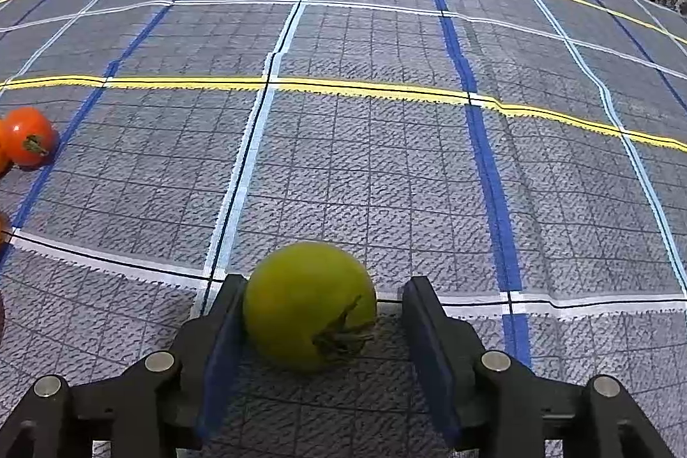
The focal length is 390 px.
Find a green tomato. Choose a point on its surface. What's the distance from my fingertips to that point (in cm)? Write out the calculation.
Where the fingertips would meet: at (327, 294), depth ≈ 12.9 cm
Green tomato: at (309, 305), depth ≈ 9.7 cm
Ahead = object depth - fingertip depth = 9.7 - 12.9 = -3.2 cm
Right of the fingertips ≈ -0.5 cm
Down from the fingertips ≈ -0.6 cm
Straight-line distance = √(ahead² + right² + down²) = √((-3.2)² + (-0.5)² + (-0.6)²) = 3.3 cm
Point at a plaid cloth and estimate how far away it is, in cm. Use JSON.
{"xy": [361, 149], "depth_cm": 17.1}
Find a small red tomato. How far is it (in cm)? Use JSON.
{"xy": [29, 136], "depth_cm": 15.0}
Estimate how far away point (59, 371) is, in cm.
10.4
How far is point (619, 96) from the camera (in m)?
0.208
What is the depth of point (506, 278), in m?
0.130
